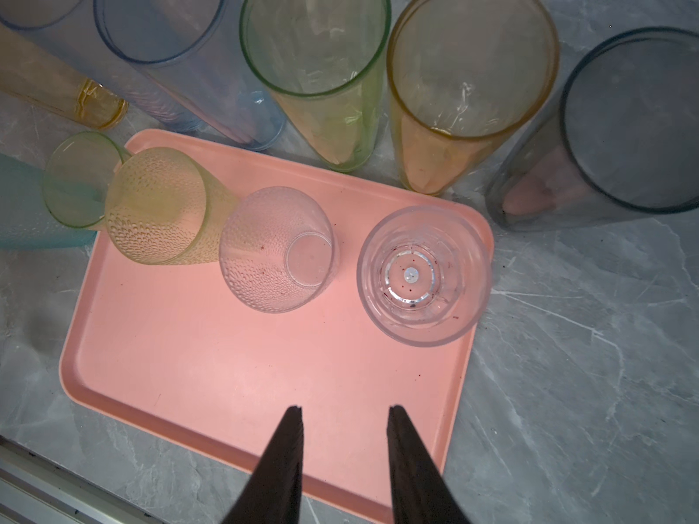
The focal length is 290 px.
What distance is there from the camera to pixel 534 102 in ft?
0.462

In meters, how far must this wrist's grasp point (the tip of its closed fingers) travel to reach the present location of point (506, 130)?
0.138

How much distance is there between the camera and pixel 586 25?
0.909 ft

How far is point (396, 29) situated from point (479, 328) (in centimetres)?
22.7

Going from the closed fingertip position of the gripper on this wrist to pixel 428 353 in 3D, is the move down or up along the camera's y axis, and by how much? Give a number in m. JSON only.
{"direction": "down", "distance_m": 0.029}

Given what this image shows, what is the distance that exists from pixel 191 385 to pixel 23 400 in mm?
194

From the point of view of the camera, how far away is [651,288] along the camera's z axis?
25.5cm

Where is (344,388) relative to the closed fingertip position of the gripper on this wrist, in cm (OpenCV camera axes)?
(-0.6, 6.1, 18.1)

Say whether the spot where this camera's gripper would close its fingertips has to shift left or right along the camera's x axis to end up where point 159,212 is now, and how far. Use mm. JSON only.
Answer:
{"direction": "left", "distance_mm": 132}

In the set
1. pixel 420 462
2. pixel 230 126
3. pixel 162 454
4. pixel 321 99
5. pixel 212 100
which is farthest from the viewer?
pixel 162 454

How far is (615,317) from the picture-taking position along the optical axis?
25.6 cm

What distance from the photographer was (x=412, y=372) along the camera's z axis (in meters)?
0.271

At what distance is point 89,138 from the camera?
0.773ft

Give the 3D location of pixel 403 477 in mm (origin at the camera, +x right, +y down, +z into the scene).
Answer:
(13, 49, 72)

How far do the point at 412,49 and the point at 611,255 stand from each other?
9.64 inches

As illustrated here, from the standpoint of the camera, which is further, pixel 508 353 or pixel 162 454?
pixel 162 454

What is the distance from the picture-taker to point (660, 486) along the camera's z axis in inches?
9.65

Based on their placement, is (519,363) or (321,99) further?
(519,363)

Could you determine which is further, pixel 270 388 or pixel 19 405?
pixel 19 405

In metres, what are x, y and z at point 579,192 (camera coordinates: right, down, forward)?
(0.114, -0.032, 0.144)

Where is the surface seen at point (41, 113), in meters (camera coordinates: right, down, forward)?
(-0.359, -0.161, 0.340)

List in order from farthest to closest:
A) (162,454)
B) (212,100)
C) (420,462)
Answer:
(162,454) → (212,100) → (420,462)

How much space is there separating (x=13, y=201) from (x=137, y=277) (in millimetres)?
105

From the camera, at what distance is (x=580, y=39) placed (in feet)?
0.908

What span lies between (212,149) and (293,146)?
86mm

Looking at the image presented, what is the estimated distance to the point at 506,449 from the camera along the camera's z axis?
10.26 inches

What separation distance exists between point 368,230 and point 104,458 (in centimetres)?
34.3
